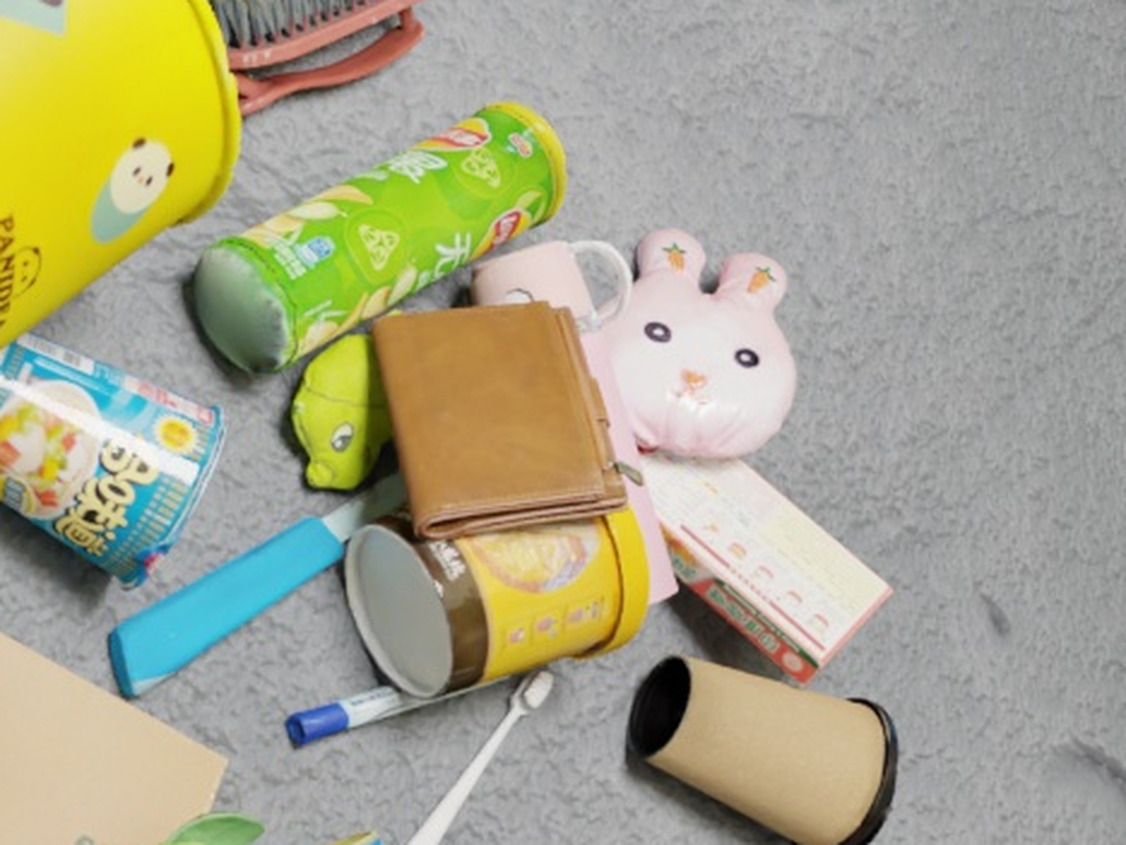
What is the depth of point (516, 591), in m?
1.053
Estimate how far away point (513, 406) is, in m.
1.065
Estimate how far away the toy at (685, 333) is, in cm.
123.7
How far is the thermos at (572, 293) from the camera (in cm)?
117.2
